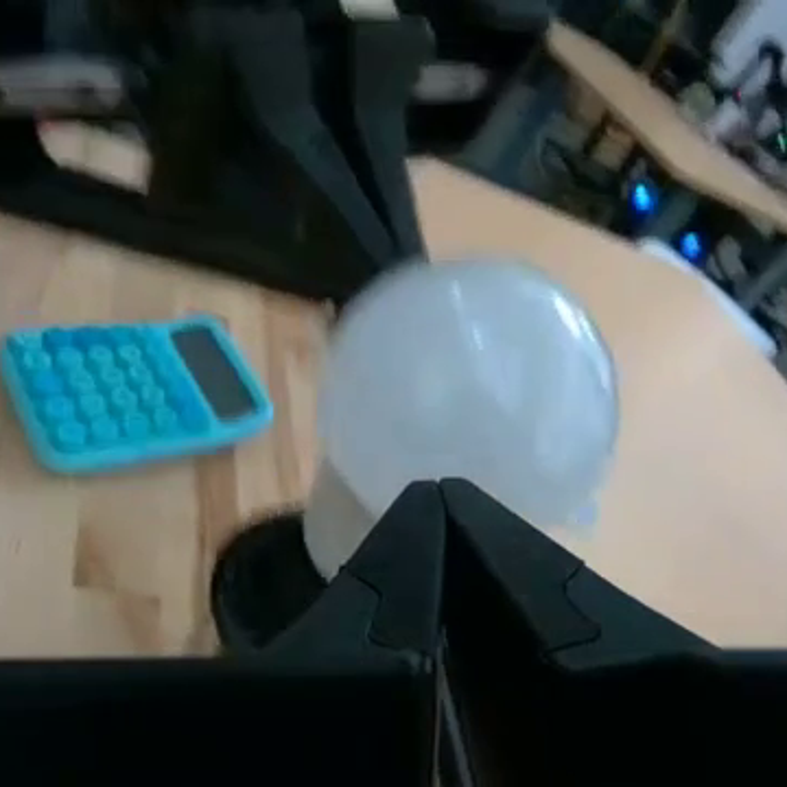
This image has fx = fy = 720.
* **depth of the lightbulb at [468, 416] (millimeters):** 136
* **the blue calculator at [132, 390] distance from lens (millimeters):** 456
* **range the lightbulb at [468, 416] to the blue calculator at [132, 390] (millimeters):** 365
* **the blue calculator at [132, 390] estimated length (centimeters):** 16.0
